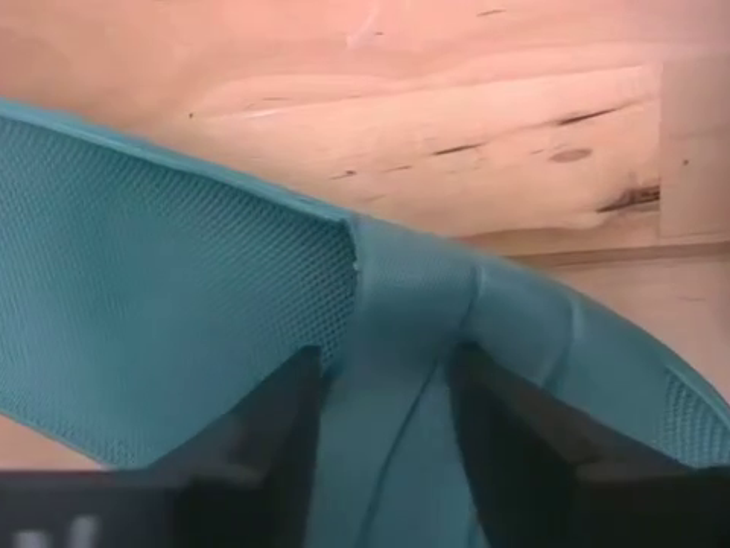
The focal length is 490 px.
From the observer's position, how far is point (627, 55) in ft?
0.412

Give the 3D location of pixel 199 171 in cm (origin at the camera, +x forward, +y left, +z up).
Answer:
(11.7, 3.9, 2.4)

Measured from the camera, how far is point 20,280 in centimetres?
12.6

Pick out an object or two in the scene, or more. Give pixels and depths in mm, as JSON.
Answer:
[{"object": "footbed", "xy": [393, 343], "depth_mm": 111}]

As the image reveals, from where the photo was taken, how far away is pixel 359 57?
0.433ft

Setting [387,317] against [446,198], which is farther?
[446,198]

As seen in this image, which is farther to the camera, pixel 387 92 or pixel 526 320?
pixel 387 92

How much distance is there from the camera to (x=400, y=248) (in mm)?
105

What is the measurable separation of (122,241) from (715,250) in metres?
0.153

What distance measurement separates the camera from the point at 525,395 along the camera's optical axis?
81 mm

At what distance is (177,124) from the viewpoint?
0.140 m

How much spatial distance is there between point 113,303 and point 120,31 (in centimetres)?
7.7

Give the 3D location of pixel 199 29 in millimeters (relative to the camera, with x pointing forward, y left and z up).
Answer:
(135, 46, 67)

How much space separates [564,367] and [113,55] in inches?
5.72

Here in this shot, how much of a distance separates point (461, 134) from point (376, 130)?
0.023 metres

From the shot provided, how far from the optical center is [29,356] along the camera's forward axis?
0.426 feet

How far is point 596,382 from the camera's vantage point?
0.110 meters
